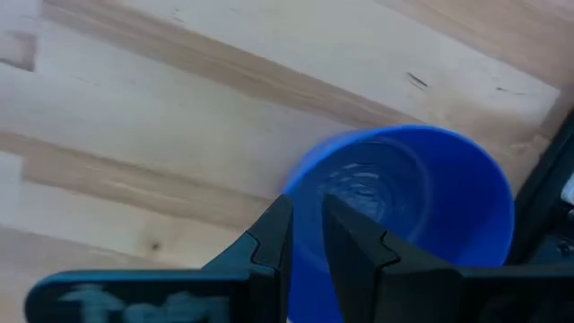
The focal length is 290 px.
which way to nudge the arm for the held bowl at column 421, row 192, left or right right
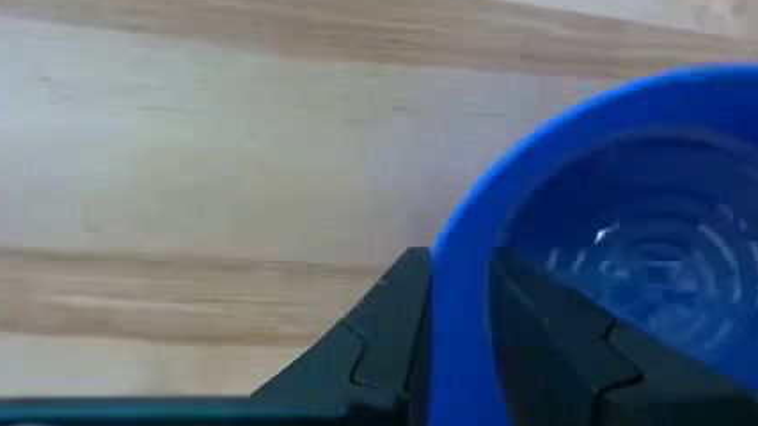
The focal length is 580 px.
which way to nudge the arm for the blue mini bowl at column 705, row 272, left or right right
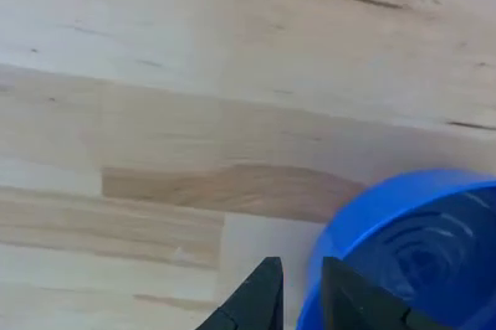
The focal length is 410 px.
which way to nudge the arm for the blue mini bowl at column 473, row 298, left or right right
